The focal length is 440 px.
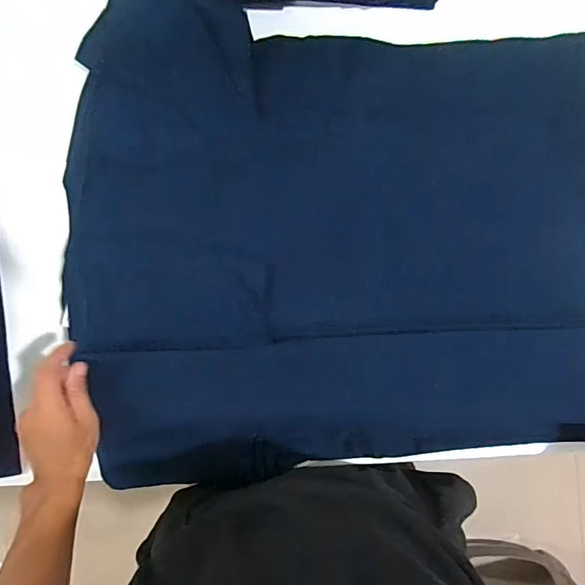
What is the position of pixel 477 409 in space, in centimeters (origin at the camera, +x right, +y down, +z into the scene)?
(23.6, 15.0, 53.6)

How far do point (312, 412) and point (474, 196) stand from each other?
352mm

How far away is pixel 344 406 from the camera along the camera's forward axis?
546 millimetres

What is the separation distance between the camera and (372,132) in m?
0.595

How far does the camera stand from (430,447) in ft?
1.746

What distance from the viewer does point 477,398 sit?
0.541 m

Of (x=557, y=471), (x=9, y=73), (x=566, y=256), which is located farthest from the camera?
(x=557, y=471)

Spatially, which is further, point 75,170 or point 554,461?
point 554,461

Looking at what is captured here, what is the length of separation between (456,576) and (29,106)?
75.7 cm

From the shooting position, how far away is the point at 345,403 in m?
0.547

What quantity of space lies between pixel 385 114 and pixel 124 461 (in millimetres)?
551

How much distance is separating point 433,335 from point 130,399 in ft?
1.295

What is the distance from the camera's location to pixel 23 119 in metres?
0.646

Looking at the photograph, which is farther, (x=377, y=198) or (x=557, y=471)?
(x=557, y=471)

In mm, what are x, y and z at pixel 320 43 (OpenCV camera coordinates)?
(38, -316, 595)

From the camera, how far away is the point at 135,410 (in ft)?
1.773

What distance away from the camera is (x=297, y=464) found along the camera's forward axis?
53.0cm

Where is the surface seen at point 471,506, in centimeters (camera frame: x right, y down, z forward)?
(22.1, 26.3, 50.9)

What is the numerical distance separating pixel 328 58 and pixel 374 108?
0.282ft

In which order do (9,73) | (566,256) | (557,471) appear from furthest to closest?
(557,471)
(9,73)
(566,256)

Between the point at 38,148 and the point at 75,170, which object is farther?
the point at 38,148

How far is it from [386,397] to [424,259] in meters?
0.189

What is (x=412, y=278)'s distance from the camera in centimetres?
58.3
